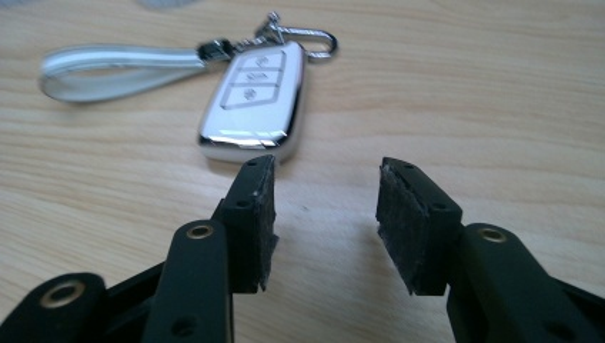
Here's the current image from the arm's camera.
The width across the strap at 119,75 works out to 2.3cm.
